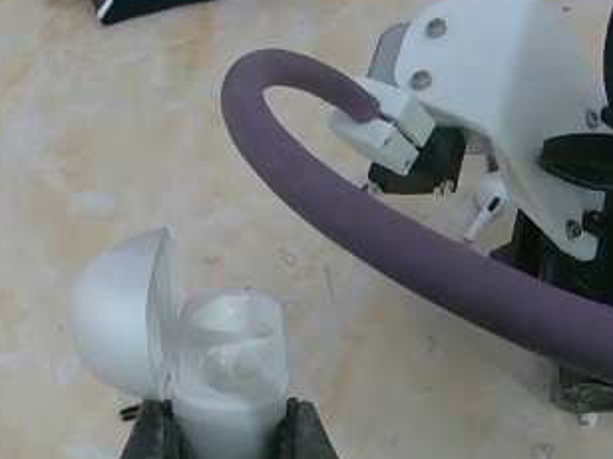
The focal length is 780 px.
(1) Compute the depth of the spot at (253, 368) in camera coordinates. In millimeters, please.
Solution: 129 millimetres
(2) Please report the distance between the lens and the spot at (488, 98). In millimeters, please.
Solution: 213 millimetres
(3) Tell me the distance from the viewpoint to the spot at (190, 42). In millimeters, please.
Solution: 453 millimetres
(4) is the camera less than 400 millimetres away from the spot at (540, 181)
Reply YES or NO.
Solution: YES
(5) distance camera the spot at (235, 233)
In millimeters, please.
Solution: 393 millimetres
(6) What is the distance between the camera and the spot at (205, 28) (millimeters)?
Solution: 456 millimetres
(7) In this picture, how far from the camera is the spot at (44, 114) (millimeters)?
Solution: 443 millimetres
